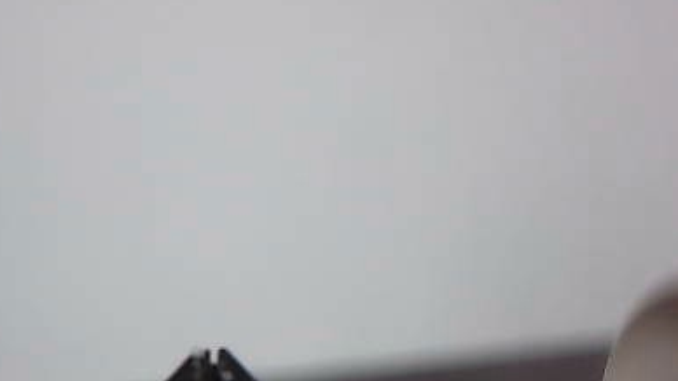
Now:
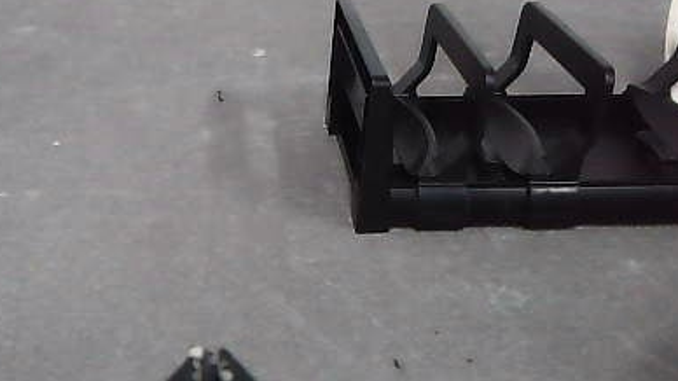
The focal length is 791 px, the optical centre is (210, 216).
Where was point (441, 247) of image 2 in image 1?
out of view
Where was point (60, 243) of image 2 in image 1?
out of view
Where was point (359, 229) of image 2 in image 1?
out of view
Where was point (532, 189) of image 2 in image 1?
out of view
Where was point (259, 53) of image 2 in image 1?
out of view
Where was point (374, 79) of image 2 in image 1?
out of view
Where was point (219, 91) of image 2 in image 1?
out of view
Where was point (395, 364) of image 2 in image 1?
out of view
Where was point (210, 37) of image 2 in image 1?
out of view
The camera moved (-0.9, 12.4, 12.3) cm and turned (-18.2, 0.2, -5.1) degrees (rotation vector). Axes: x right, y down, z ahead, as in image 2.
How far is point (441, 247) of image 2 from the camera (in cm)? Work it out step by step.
Match in image 1: out of view, so can't triangulate
Estimated depth ~ 37.2 cm
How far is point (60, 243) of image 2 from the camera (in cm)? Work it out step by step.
Match in image 1: out of view, so can't triangulate
Estimated depth ~ 37.6 cm
